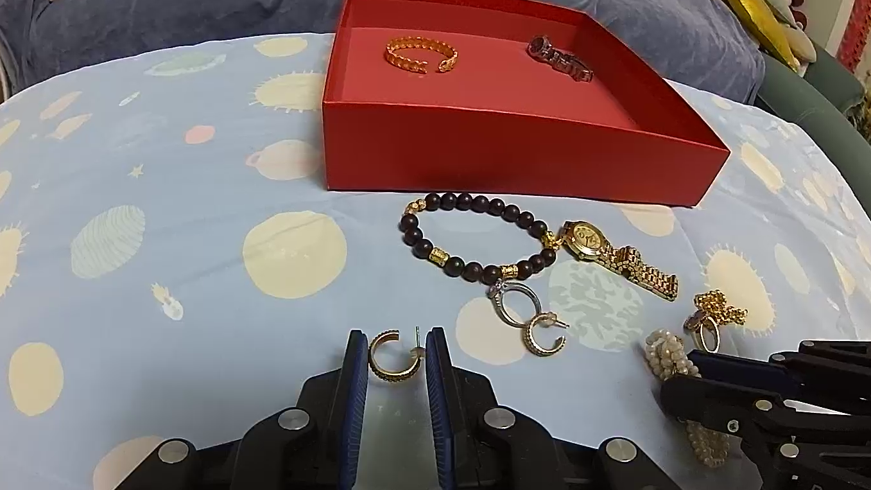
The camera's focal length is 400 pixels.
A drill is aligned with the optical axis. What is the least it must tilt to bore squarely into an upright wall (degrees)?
49°
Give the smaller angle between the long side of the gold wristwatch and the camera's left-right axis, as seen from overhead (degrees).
21°
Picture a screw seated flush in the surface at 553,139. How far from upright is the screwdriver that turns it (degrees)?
90°
